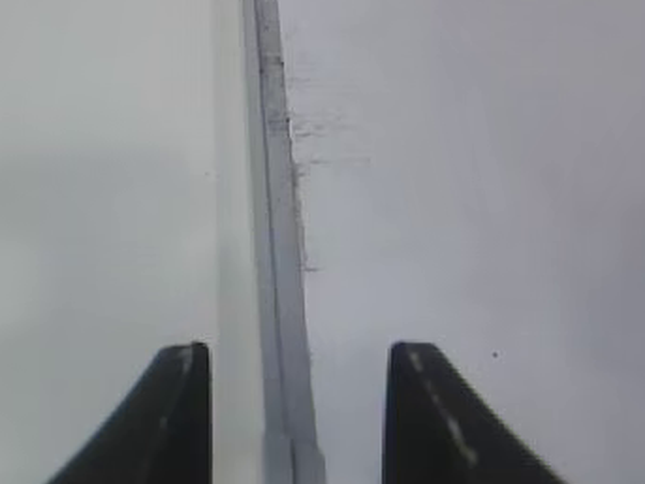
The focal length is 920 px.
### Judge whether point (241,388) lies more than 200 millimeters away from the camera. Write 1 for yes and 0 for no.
1

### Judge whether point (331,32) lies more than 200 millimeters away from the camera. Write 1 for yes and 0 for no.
1

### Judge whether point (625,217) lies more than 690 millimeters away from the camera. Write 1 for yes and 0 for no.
0

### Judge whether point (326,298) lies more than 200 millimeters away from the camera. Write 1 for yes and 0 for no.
1

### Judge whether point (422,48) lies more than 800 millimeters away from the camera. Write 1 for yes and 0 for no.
0

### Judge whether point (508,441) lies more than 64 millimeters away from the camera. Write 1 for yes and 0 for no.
1

